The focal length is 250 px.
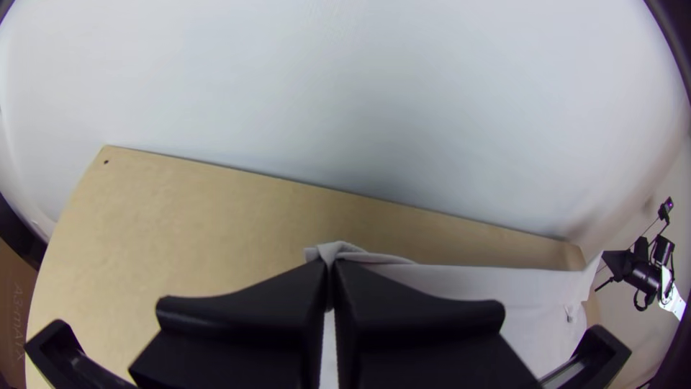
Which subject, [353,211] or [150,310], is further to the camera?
[353,211]

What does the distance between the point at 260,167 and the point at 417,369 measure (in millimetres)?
271

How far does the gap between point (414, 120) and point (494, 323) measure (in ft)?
0.772

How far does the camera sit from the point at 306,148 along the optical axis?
0.859ft

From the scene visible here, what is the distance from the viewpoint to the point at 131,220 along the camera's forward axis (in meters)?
0.179

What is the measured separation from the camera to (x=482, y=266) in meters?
0.295

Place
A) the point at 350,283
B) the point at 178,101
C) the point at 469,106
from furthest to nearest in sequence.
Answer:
the point at 469,106, the point at 178,101, the point at 350,283

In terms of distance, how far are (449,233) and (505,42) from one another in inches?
9.86

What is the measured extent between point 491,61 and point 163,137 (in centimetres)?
35.4

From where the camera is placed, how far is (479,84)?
0.202 metres

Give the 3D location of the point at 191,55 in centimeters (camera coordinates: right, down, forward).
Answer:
(-11.9, -12.2, 16.5)

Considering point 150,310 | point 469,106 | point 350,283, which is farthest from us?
point 469,106

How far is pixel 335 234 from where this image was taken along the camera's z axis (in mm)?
250

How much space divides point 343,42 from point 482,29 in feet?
0.430

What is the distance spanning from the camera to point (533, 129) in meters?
0.243

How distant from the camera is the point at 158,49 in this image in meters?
0.152

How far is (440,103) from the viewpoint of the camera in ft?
0.731

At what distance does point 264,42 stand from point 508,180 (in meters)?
0.385

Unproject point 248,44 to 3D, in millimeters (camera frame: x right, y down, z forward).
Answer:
(-66, -125, 168)

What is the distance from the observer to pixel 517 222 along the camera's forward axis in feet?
1.416

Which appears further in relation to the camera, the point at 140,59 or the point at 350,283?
the point at 140,59

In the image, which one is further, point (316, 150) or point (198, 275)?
point (316, 150)

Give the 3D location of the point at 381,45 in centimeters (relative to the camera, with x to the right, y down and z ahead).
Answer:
(4.3, -12.7, 17.6)
